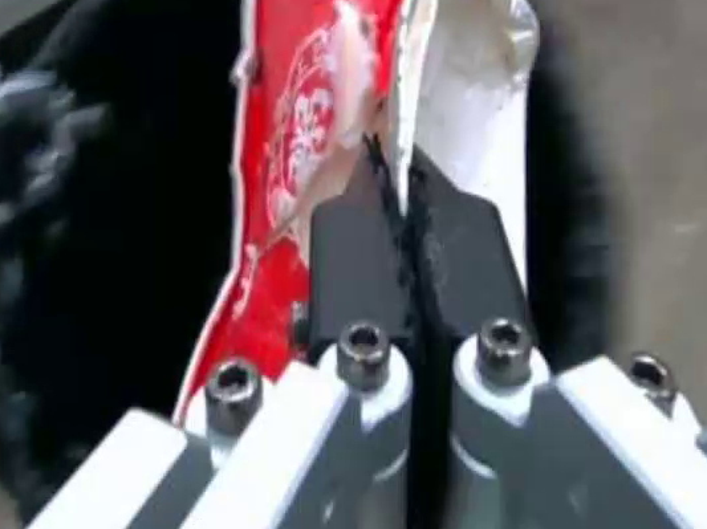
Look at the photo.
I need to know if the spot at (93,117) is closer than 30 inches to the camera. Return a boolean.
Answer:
True
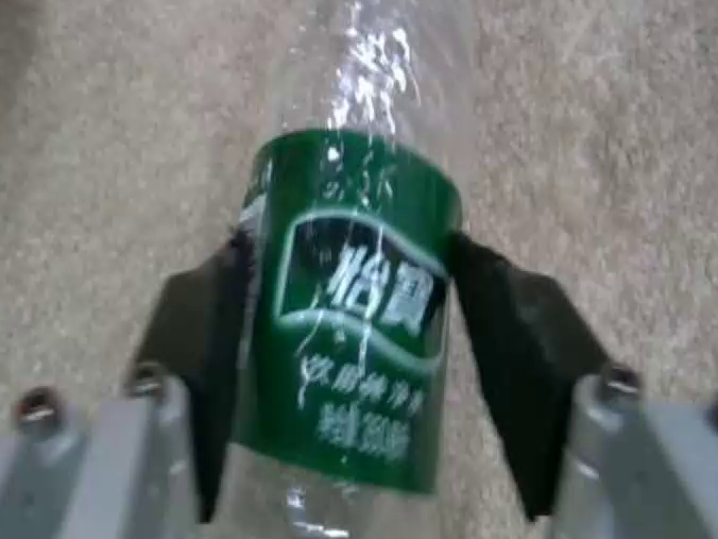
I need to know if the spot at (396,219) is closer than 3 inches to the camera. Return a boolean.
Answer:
False
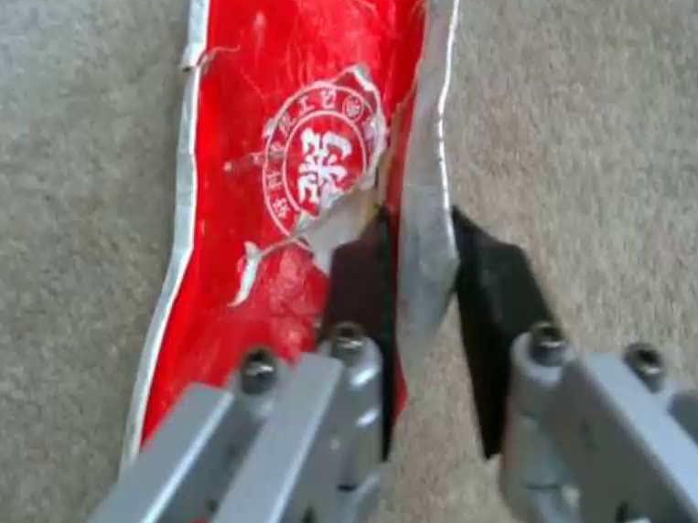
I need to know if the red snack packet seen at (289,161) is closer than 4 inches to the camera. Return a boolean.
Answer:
False
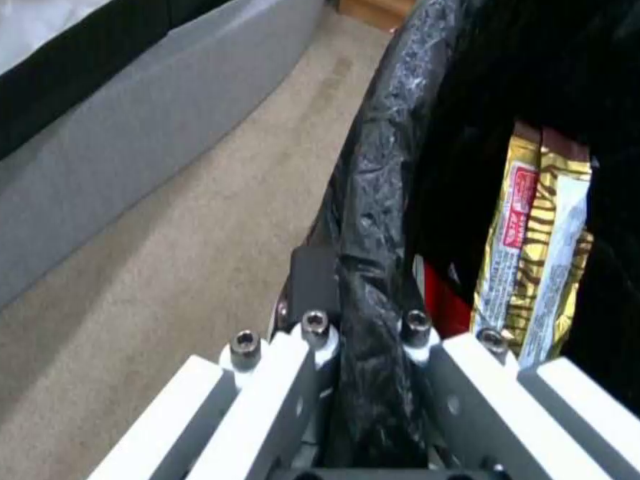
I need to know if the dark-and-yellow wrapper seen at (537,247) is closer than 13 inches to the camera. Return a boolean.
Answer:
True
